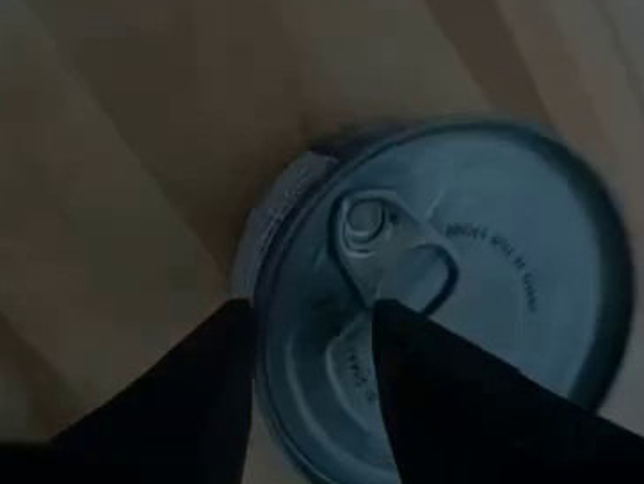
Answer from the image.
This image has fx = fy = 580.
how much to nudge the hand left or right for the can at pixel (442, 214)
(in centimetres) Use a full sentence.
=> The lateral shift required before the jaws line up with the can at pixel (442, 214) is 2.8 cm to the right.
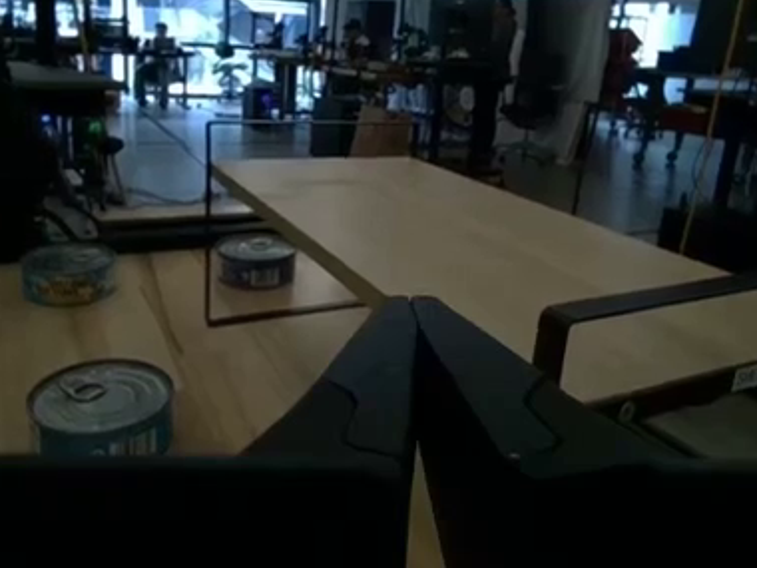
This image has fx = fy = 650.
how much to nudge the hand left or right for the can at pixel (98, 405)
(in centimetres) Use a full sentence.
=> The lateral shift required before the jaws line up with the can at pixel (98, 405) is 15.9 cm to the left.
